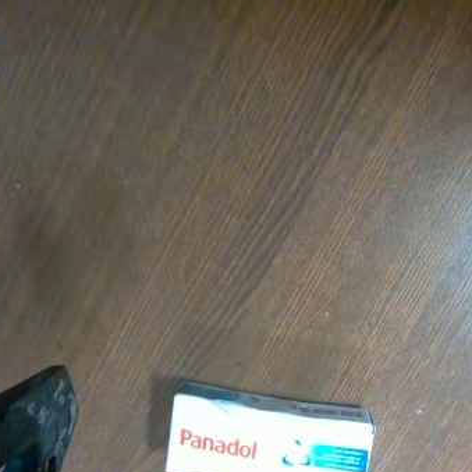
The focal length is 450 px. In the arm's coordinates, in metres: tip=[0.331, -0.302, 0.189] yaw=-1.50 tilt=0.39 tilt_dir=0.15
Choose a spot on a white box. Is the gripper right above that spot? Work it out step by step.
White box: at (245, 435)
Where the gripper would land: (303, 269)
Error right in the picture: about -0.034 m
Error up in the picture: about -0.096 m
Picture right, in the arm's axes = (cos(yaw), sin(yaw)) = (cos(-1.50), sin(-1.50)) = (0.071, -0.997)
Picture up, in the arm's axes = (-sin(yaw), cos(yaw)) = (0.997, 0.071)
Move = error right * picture right + error up * picture up = -0.034 * (0.071, -0.997) + (-0.096) * (0.997, 0.071) = (-0.098, 0.027) m
Goal = tip + move = (0.331, -0.302) + (-0.098, 0.027) = (0.233, -0.275) m
Distance to move = sqrt((-0.098)^2 + 0.027^2) = 0.102 m
Lined up (within 0.02 m)? 0.102 >= 0.02, so no
